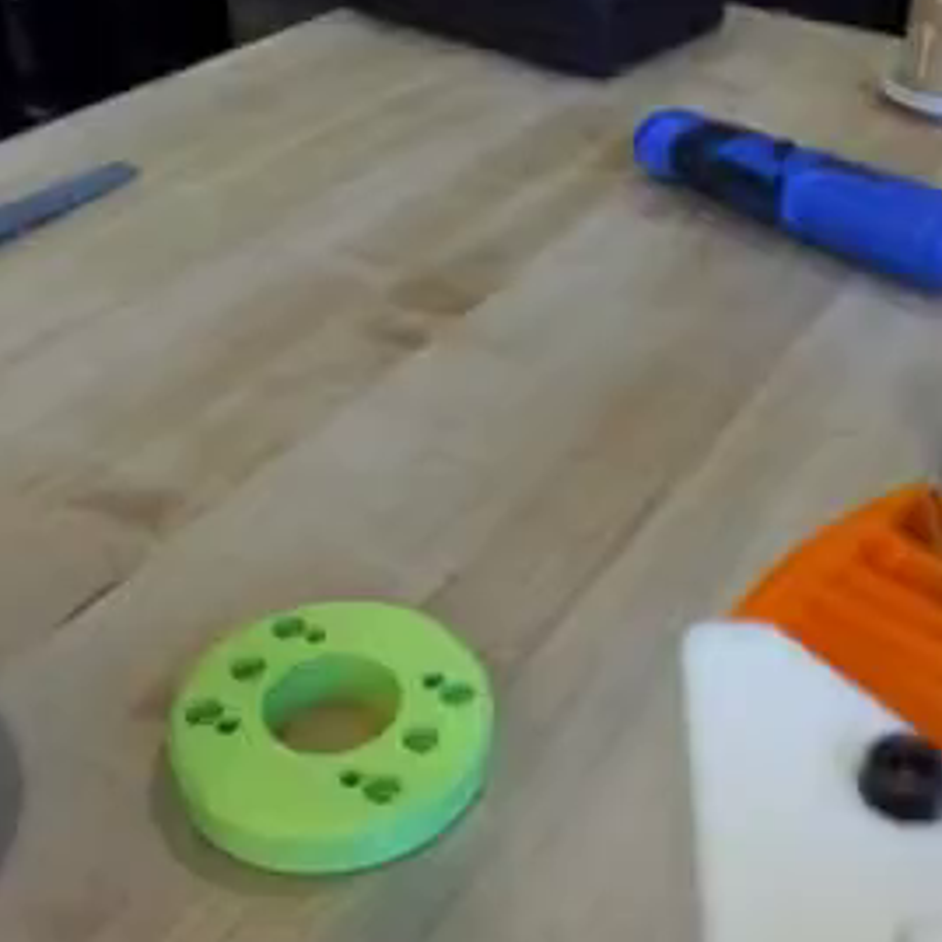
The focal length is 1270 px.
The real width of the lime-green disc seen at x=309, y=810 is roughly 0.085 m.
